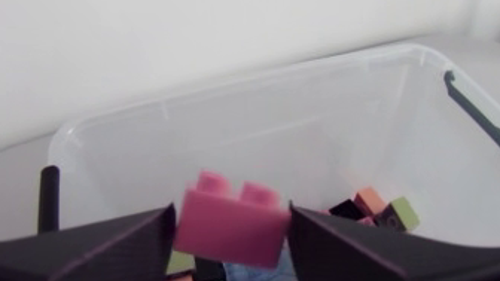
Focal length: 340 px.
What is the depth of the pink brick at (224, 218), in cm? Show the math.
Real size ~ 3.5 cm
Edges: (180, 208), (286, 234)
Apparent size = sqrt((286 - 180)**2 + (234 - 208)**2) = 109 px
Distance from the camera = focal length * real size / apparent size = 340 * 3.5 / 109 = 10.9 cm
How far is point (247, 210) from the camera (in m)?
0.104
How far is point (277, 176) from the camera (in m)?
0.261
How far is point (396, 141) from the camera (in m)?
0.276
